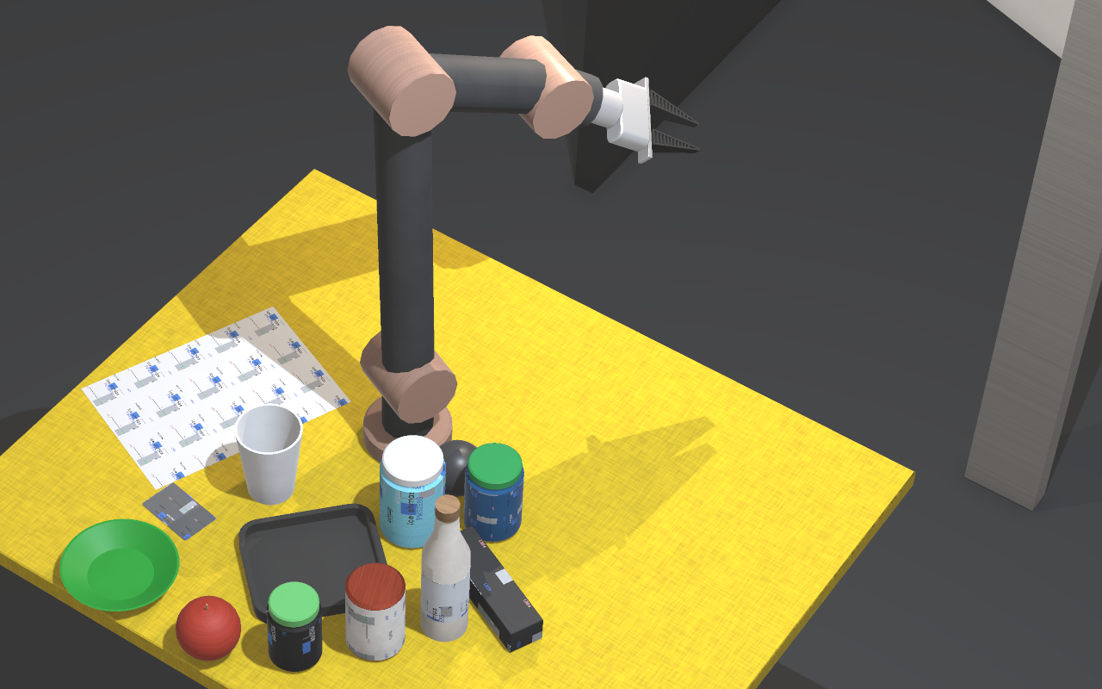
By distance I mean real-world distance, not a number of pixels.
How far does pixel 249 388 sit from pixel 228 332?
0.11m

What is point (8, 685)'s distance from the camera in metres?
4.54

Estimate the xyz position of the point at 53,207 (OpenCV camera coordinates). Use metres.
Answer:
(-0.938, -0.257, 5.298)

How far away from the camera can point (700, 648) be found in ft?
11.57

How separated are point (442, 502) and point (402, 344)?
0.28m

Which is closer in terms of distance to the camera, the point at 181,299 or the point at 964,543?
the point at 181,299

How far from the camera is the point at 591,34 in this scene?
5.12 metres

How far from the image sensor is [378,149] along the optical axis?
333.5 centimetres

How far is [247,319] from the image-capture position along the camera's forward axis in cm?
388.4

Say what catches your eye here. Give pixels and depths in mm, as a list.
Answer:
- can [374, 611]: 3415 mm
- card [179, 511]: 3642 mm

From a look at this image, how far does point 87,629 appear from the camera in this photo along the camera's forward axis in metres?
4.62

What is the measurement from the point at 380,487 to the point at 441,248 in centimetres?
53.8

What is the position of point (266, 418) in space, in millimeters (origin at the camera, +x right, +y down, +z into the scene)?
(-368, 96, 3637)

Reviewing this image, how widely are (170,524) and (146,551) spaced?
56 millimetres

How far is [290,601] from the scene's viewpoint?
3.42 meters

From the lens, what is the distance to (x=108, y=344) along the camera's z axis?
506.2 centimetres

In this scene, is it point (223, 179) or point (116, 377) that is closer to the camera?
point (116, 377)

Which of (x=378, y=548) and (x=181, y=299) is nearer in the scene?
(x=378, y=548)
